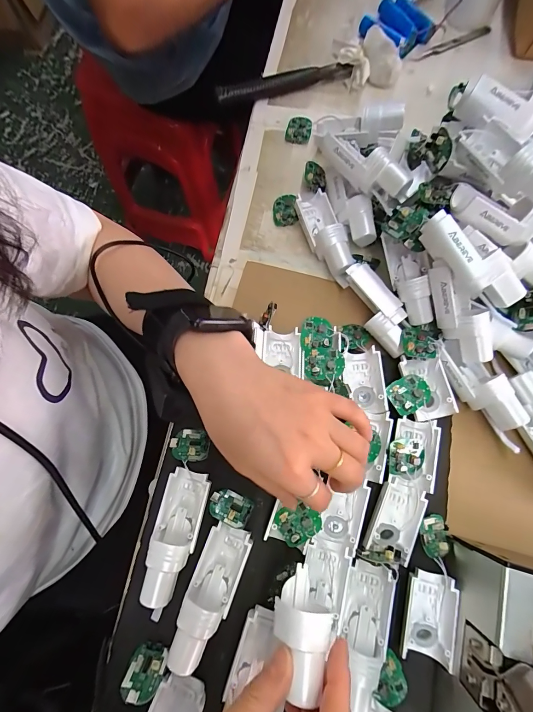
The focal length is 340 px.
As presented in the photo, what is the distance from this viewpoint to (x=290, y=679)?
0.18m

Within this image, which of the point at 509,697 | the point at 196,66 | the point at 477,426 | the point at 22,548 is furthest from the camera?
the point at 196,66

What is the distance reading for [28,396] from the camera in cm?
23.8

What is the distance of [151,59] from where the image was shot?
587 mm

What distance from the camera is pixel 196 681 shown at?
24.7cm

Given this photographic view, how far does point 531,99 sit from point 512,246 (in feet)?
0.39

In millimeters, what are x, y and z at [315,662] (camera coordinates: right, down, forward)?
(27, 168, 181)

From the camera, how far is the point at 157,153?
824mm

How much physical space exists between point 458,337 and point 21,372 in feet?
1.11

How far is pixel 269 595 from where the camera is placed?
261mm

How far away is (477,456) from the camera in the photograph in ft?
0.99

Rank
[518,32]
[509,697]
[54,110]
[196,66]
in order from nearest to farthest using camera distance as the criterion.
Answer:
[509,697] → [518,32] → [196,66] → [54,110]

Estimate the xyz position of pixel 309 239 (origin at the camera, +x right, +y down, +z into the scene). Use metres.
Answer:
(0.045, -0.118, 0.348)

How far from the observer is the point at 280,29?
0.46 metres

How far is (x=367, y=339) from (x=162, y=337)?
190 millimetres

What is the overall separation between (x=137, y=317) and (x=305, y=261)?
0.18 meters

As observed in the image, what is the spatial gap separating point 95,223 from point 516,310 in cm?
38.2

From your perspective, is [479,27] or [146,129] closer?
[479,27]

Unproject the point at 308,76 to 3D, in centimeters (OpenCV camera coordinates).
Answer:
(5.2, -34.0, 41.9)

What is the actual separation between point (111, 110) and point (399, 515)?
37.16 inches

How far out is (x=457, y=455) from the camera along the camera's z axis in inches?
11.96

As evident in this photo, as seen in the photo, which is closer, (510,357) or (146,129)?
(510,357)

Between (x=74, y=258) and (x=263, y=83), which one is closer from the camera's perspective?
(x=74, y=258)
